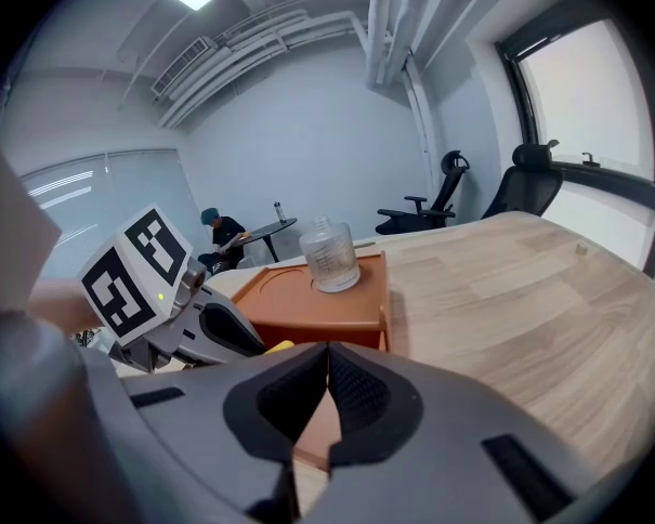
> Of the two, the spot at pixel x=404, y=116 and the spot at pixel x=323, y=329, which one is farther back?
The spot at pixel x=404, y=116 is the more distant one.
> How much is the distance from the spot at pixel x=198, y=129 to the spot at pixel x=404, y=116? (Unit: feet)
9.2 ft
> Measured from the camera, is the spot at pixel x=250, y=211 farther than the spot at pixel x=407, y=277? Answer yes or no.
Yes.
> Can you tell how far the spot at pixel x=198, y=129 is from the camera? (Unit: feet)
Approximately 5.4 ft.
